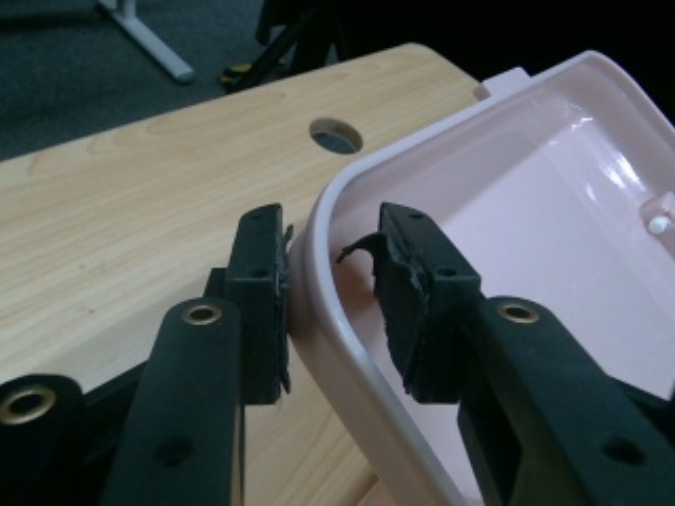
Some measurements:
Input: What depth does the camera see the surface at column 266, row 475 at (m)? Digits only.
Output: 0.216
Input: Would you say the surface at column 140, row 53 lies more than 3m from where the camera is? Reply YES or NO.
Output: NO
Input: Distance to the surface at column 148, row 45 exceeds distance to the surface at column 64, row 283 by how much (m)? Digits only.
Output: 1.220
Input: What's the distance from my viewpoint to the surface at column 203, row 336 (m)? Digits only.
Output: 0.068
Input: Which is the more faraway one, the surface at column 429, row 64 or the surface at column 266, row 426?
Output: surface at column 429, row 64
